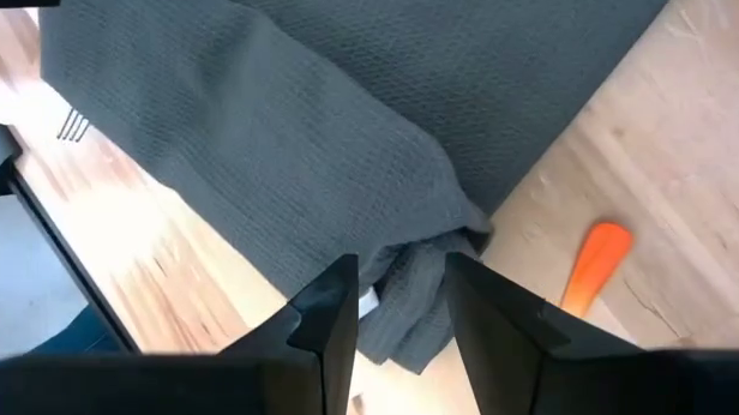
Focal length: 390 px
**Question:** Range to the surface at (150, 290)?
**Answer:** 10.5 in

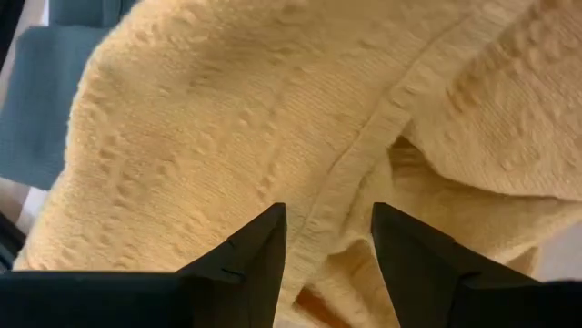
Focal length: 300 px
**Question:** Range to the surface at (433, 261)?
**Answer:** 2.5 in

